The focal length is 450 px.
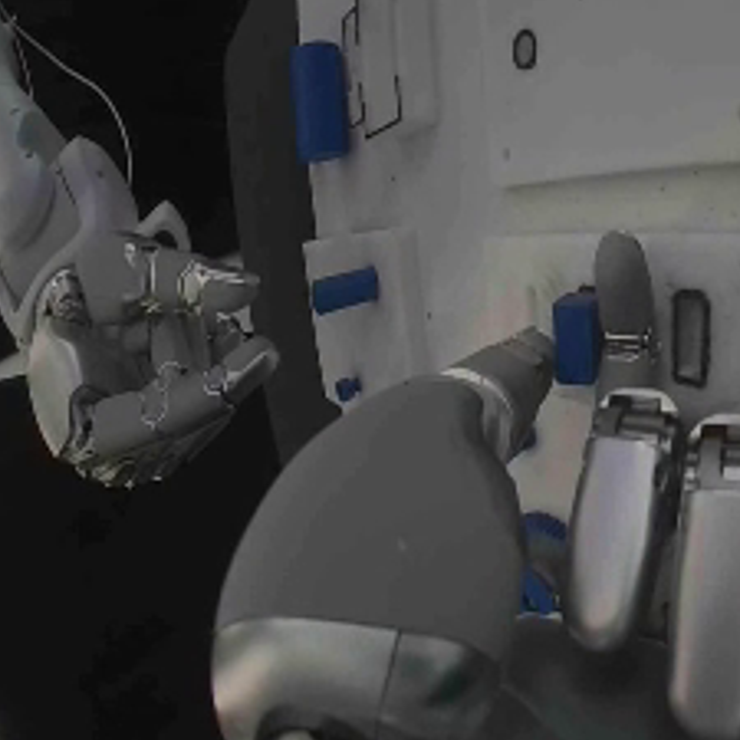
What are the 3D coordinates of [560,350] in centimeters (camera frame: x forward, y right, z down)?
(12.2, 5.5, -0.5)

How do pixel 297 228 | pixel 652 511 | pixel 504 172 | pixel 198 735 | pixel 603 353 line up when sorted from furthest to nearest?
pixel 198 735
pixel 297 228
pixel 504 172
pixel 603 353
pixel 652 511

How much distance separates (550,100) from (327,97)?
174mm

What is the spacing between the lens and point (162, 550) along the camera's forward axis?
1.210m

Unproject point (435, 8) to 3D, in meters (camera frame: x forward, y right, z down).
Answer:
(0.186, 0.022, -0.136)

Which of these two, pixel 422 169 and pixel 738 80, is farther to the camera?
pixel 422 169

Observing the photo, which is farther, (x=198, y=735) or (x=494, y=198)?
(x=198, y=735)

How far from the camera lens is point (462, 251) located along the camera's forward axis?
20.3cm

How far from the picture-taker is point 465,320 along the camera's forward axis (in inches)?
8.32

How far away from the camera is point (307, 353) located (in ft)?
1.508

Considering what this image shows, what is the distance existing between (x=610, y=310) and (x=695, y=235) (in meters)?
0.030

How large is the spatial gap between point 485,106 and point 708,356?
0.122 meters

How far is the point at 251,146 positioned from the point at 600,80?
49.9 centimetres

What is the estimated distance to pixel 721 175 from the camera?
3.53 inches

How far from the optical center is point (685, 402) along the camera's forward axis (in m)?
0.107

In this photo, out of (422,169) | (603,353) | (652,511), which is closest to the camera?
(652,511)

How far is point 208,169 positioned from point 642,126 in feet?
5.218

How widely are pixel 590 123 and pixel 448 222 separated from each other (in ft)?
0.308

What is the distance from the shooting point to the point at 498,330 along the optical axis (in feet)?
0.588

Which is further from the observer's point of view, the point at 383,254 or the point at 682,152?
the point at 383,254

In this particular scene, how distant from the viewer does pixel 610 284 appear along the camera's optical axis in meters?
0.110

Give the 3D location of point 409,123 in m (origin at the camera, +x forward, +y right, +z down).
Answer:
(0.196, 0.014, -0.090)

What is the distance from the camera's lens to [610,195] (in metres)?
0.125
